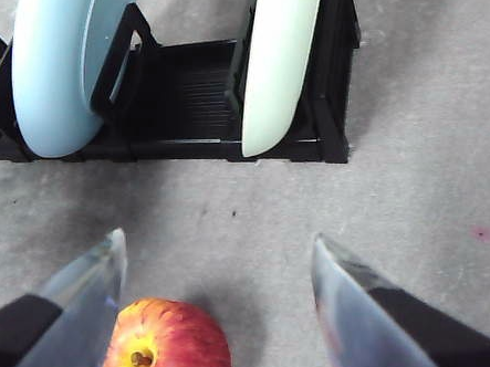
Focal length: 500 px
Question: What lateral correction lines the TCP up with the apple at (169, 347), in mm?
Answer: Left 26 mm

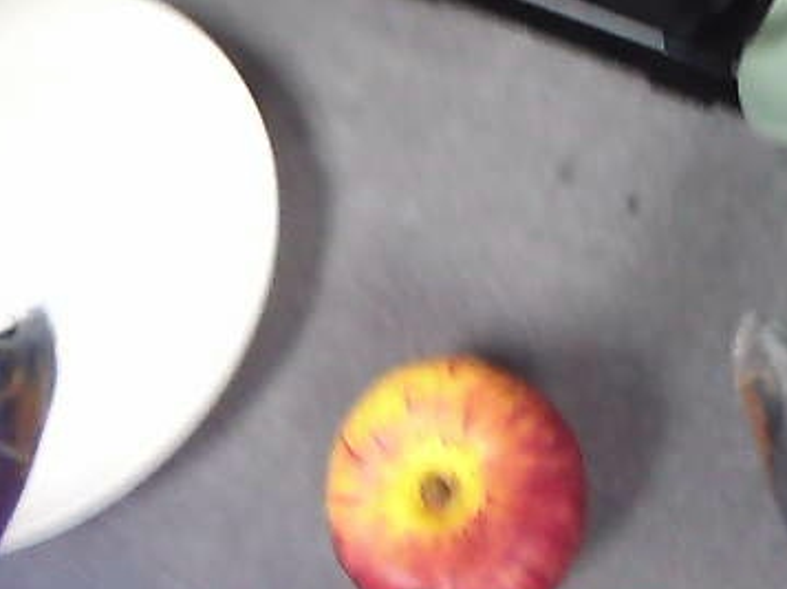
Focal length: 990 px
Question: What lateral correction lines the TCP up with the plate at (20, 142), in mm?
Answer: Left 139 mm

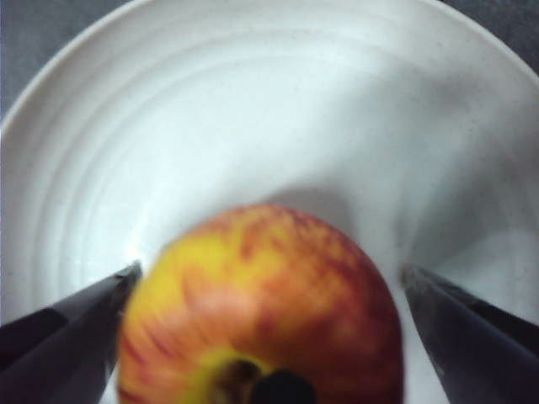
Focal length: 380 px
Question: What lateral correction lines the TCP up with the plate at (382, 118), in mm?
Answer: Right 35 mm

